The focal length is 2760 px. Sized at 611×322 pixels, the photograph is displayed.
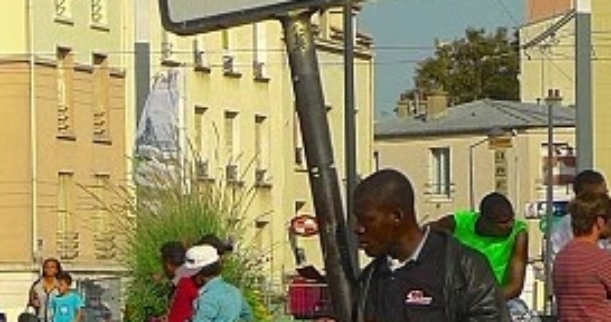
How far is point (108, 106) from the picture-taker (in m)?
65.6

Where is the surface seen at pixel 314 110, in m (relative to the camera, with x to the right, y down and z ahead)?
(0.03, -0.14, 7.86)

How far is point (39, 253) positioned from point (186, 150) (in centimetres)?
3009

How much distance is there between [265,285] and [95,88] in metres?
37.4

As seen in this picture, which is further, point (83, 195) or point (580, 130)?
point (83, 195)

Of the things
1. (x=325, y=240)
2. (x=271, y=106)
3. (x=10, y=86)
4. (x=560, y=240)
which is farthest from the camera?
(x=271, y=106)

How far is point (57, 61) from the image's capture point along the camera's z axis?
63.1 m

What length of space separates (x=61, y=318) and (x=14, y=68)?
27728mm

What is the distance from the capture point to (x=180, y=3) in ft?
25.3

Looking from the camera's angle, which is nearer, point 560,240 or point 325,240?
point 325,240

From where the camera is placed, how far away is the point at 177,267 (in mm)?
19940

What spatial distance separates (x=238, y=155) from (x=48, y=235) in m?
11.4

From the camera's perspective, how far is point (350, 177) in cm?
924

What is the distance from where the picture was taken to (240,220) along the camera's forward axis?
2994cm

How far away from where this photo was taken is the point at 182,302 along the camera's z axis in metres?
18.7

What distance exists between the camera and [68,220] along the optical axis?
208 feet

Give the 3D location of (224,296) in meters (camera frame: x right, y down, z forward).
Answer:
(-0.53, 0.89, 18.12)

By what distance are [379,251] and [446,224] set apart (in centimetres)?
658

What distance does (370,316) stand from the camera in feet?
28.1

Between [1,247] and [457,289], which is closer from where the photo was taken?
[457,289]

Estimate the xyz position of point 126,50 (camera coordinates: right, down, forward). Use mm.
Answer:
(-4352, -2695, 66933)

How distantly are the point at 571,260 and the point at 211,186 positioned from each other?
15.9m

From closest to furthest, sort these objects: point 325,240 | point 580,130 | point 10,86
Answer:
1. point 325,240
2. point 580,130
3. point 10,86
